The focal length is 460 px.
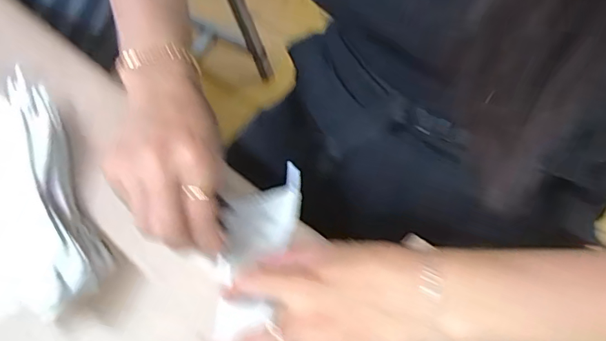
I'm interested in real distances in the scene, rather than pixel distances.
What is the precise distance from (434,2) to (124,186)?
0.688 feet

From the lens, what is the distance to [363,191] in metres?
0.391

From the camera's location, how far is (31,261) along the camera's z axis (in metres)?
0.313

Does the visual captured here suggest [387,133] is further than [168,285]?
Yes

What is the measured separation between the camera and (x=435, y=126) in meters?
0.342

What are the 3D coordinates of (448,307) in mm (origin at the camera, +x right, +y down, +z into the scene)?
(81, 76, 255)

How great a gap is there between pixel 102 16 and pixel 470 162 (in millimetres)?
613

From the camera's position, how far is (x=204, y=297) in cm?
32.3

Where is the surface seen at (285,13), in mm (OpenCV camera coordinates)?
(-55, -507, 1523)

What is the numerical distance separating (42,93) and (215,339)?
0.782ft

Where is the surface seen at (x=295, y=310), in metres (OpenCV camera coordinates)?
(-0.004, 0.084, 0.273)

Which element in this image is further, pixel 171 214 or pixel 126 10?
pixel 126 10

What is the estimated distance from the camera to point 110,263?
33.5cm

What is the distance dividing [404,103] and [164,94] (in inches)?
6.79

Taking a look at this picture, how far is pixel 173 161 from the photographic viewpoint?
0.284 meters

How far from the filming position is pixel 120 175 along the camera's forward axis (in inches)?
11.78

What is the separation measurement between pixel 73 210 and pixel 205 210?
0.115 meters

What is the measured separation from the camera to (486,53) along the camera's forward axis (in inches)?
8.00

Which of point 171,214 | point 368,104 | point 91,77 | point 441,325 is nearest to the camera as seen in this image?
point 441,325

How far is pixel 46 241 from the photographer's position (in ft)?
1.054

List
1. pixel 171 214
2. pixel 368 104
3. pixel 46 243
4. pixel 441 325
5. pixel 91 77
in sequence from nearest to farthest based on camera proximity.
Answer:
1. pixel 441 325
2. pixel 171 214
3. pixel 46 243
4. pixel 368 104
5. pixel 91 77

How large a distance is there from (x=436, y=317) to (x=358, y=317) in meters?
0.043

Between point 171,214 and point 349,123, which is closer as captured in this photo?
point 171,214
